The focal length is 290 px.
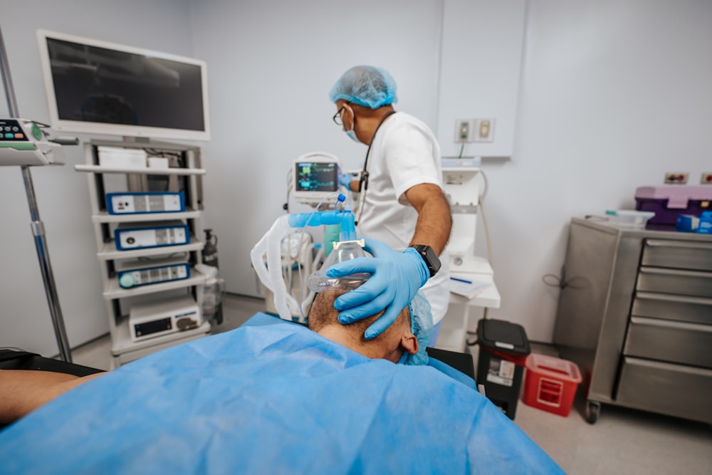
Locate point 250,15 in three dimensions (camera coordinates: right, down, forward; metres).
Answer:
(-0.87, -1.84, 2.40)

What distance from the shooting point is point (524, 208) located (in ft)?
6.73

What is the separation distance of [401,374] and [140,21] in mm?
2988

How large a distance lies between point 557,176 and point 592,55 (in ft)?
2.43

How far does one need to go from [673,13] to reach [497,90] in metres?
0.97

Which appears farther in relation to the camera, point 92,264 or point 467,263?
point 92,264

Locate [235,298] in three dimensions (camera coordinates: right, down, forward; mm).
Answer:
(-1195, 606, 2877)

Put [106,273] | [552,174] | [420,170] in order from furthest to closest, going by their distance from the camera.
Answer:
[552,174]
[106,273]
[420,170]

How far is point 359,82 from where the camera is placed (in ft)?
3.68

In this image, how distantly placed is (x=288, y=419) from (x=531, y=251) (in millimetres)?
2193

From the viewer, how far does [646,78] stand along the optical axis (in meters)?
1.74

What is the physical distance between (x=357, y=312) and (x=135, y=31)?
277cm

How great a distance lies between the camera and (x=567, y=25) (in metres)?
1.81

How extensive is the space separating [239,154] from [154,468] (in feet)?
8.90

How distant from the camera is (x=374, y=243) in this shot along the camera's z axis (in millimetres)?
720

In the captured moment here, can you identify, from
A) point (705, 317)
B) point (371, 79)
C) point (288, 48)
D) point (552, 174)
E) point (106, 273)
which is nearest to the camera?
point (371, 79)

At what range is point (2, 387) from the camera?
1.86 feet

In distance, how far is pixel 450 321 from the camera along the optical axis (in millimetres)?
1508

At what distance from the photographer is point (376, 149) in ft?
3.49

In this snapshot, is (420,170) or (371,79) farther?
(371,79)

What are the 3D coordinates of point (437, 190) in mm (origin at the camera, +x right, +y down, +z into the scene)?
(246, -142, 877)

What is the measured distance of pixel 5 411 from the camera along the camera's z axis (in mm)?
554

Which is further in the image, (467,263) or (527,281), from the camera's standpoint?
(527,281)
